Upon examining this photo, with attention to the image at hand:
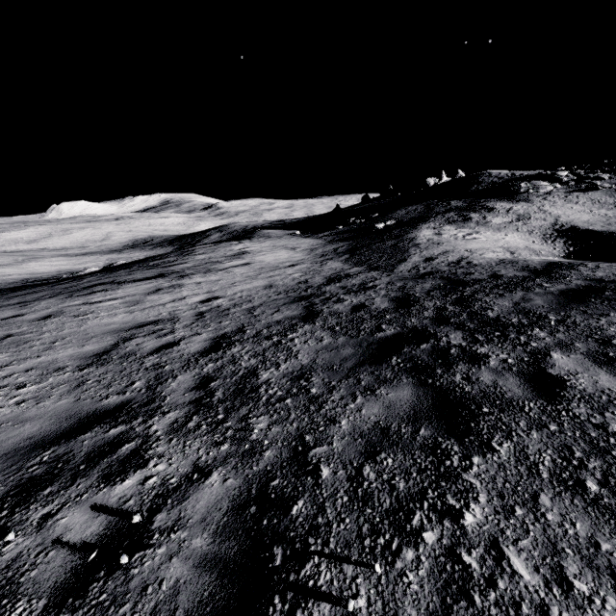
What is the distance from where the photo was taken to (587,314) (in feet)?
16.1

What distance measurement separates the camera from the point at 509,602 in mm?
1550

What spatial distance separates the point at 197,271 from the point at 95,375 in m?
9.88

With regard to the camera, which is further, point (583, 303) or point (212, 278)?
point (212, 278)

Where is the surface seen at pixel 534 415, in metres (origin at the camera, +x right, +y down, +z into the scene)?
(2.09, 0.99, 2.84)

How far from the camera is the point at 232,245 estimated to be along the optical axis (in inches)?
999

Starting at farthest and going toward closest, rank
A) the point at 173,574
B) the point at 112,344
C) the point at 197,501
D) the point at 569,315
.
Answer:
1. the point at 112,344
2. the point at 569,315
3. the point at 197,501
4. the point at 173,574

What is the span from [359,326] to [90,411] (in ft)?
14.1

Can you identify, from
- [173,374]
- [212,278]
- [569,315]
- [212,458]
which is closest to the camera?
[212,458]

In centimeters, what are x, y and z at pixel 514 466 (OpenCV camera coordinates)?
(156, 120, 233)

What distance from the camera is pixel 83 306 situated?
908cm

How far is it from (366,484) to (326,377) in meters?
1.79

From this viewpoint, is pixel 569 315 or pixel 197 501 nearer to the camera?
pixel 197 501

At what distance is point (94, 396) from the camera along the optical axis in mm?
4234

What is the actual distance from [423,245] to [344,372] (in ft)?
38.2

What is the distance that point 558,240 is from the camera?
15977mm

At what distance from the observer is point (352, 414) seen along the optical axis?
3234 mm

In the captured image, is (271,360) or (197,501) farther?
(271,360)

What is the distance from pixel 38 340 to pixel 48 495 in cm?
542

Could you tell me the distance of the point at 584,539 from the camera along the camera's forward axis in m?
1.78

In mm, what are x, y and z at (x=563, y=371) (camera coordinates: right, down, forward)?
(2876, 710, 3467)

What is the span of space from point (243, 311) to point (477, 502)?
6584 mm

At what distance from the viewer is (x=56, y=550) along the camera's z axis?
7.05 feet
